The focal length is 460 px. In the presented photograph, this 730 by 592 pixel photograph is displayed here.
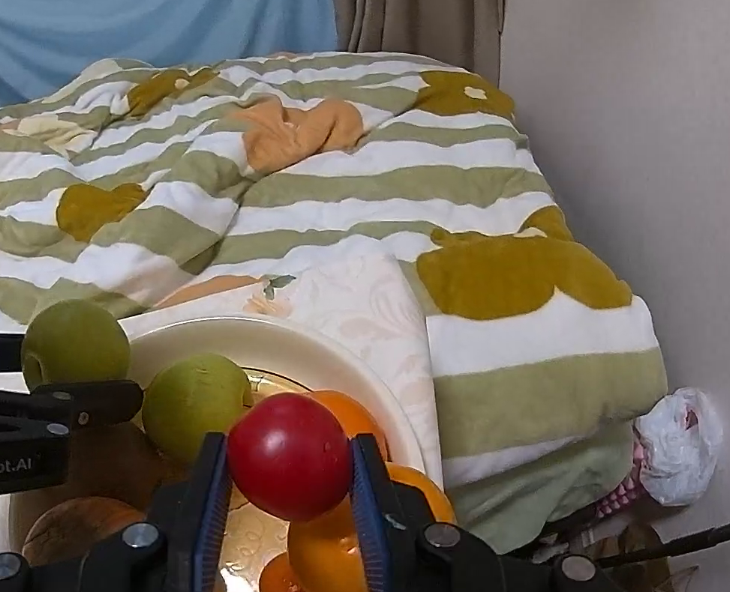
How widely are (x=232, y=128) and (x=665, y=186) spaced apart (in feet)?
2.278

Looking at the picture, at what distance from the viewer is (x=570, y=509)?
1.762ft

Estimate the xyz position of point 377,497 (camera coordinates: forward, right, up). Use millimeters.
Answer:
(87, 3, -40)

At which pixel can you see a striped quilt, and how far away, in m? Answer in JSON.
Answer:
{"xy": [286, 181], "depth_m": 0.697}

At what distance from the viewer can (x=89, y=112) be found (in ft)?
2.773

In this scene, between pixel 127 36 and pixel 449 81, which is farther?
pixel 127 36

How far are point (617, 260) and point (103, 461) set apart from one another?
2.706ft

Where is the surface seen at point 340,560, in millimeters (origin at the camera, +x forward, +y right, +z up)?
(125, -5, -81)

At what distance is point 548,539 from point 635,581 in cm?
16.9

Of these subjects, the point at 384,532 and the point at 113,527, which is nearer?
the point at 384,532

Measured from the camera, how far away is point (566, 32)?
29.57 inches

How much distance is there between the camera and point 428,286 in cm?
45.8

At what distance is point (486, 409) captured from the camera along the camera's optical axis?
1.279ft

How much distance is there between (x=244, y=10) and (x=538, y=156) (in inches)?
35.88

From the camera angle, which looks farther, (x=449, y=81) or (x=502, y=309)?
(x=449, y=81)

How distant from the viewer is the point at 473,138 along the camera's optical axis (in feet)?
2.423

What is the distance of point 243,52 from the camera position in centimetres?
124.1

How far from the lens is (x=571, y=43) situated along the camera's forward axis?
2.447 ft
